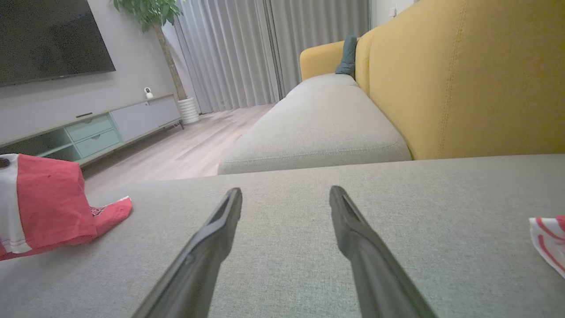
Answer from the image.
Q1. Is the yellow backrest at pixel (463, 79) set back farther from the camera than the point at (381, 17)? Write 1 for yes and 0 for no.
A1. 0

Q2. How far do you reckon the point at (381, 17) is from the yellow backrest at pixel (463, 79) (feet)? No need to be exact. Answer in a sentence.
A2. My estimate is 8 feet.

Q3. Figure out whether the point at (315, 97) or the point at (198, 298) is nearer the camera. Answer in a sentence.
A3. The point at (198, 298) sits closer.

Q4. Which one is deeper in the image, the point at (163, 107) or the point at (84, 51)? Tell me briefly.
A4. Farther: the point at (163, 107)

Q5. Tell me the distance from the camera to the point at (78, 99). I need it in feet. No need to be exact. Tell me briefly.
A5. 7 feet.

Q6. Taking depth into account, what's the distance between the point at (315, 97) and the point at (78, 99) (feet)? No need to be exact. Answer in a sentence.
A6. That's roughly 8 feet.

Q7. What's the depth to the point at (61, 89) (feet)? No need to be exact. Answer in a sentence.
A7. Its depth is about 6 feet.

